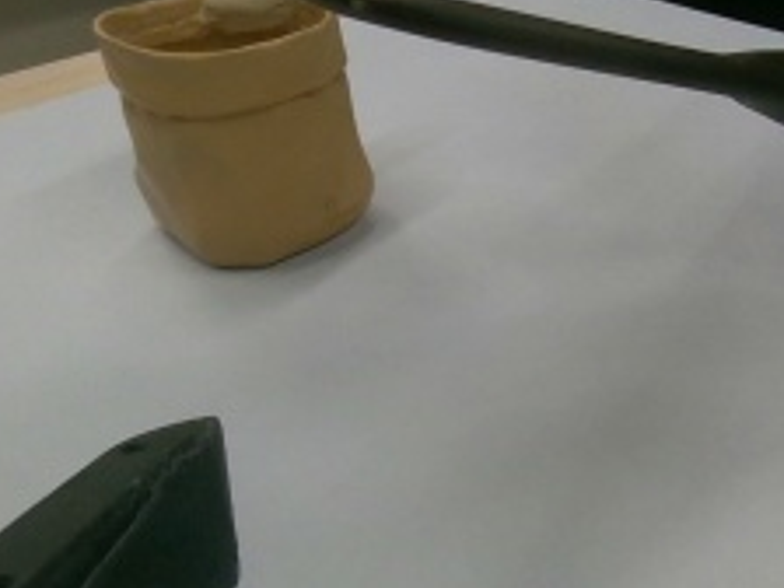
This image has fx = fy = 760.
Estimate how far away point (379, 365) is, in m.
0.245
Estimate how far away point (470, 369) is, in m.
0.247
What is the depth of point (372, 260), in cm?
28.7
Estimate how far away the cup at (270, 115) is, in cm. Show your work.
Actual size: about 7.4 cm
Edges: (135, 152), (348, 94)
Size in pixels = sqrt((348 - 135)^2 + (152 - 94)^2) = 221 px
Depth = focal length * actual size / size in pixels = 760 * 7.4 / 221 = 25.4 cm
